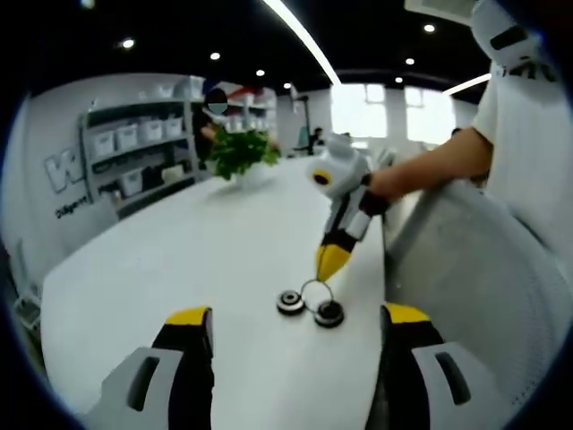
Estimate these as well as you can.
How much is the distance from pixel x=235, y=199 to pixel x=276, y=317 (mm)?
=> The estimated distance from pixel x=276, y=317 to pixel x=235, y=199 is 630 mm.
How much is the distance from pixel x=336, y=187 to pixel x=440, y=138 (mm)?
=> The estimated distance from pixel x=440, y=138 to pixel x=336, y=187 is 5469 mm.
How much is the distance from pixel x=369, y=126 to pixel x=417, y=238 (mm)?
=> The estimated distance from pixel x=417, y=238 to pixel x=369, y=126 is 4987 mm.
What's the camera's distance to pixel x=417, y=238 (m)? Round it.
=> Along the camera's viewing axis, pixel x=417, y=238 is 0.29 m out.
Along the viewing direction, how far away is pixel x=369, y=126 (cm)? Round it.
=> Pixel x=369, y=126 is at a depth of 425 cm.
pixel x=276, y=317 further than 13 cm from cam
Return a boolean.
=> true
